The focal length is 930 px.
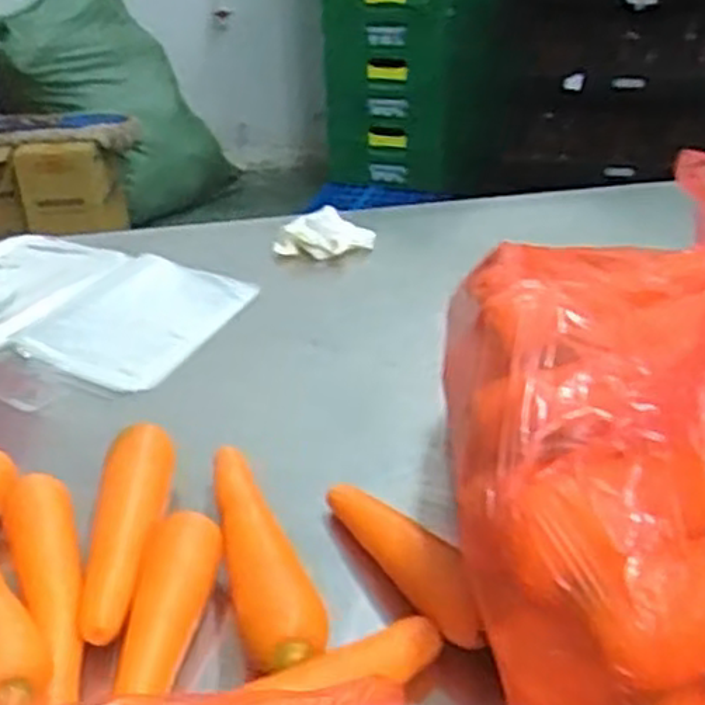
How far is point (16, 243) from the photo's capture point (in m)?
1.03

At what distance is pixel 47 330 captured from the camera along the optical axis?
0.85m

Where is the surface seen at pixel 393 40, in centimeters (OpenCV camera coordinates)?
(12.0, -92.4, 276.2)

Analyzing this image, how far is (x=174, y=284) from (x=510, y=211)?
40.6 centimetres

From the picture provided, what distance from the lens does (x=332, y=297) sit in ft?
3.06

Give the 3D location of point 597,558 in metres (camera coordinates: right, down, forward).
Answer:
(0.097, 0.082, 0.387)

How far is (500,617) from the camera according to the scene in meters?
0.44

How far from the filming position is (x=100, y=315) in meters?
0.88

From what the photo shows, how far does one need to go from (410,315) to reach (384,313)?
0.03 meters

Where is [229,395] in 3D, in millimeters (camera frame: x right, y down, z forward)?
(-108, 37, 810)

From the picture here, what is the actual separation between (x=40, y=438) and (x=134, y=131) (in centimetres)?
218.9

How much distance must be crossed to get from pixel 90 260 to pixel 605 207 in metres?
0.59

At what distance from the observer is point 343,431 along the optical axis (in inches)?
29.93

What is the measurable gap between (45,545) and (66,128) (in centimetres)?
236.3

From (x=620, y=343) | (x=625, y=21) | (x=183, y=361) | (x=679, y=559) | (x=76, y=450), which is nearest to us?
(x=679, y=559)

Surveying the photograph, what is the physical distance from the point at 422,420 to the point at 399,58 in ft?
7.24

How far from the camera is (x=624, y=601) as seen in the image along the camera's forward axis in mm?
374

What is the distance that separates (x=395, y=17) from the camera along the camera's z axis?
277.1cm

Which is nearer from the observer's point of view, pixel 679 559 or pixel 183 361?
pixel 679 559

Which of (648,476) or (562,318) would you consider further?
(562,318)

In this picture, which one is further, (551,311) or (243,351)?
(243,351)

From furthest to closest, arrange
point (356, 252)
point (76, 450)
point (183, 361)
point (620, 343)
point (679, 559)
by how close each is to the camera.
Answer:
point (356, 252)
point (183, 361)
point (76, 450)
point (620, 343)
point (679, 559)

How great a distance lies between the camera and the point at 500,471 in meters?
0.46
